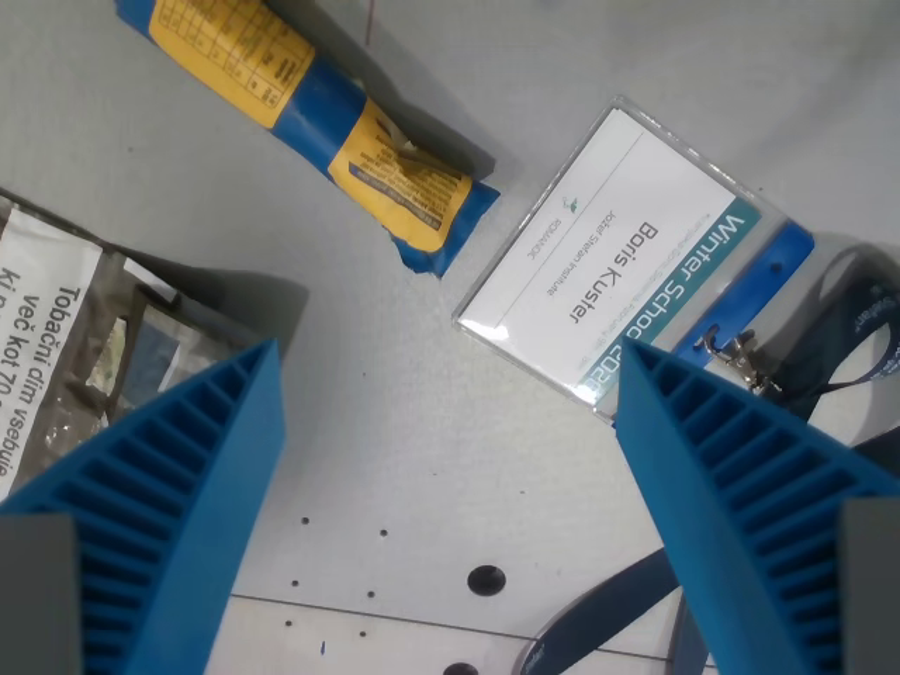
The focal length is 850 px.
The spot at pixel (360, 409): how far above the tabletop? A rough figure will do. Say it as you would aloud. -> Zero centimetres.
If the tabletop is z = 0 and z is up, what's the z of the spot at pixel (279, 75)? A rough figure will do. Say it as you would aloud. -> Three centimetres.
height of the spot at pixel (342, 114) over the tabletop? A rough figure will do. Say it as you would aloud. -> Three centimetres.
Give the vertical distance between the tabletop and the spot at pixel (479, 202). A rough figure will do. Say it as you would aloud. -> Two centimetres.
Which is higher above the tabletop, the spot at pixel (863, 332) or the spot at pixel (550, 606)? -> The spot at pixel (863, 332).
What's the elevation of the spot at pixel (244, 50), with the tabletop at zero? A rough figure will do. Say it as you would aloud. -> Three centimetres.
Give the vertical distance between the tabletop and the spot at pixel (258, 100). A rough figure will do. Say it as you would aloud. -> Three centimetres.
